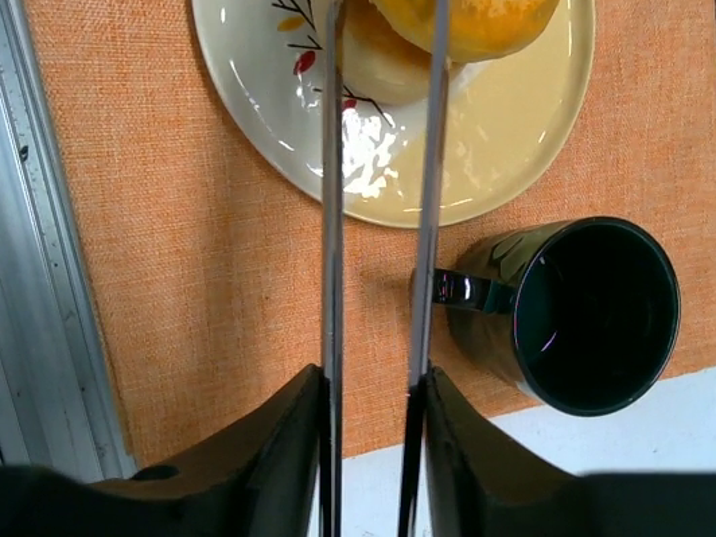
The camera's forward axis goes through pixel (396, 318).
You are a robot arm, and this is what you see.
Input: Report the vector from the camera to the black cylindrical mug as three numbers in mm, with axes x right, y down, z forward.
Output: (100, -7, 311)
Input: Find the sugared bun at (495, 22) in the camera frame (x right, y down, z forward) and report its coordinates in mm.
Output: (34, -102, 180)
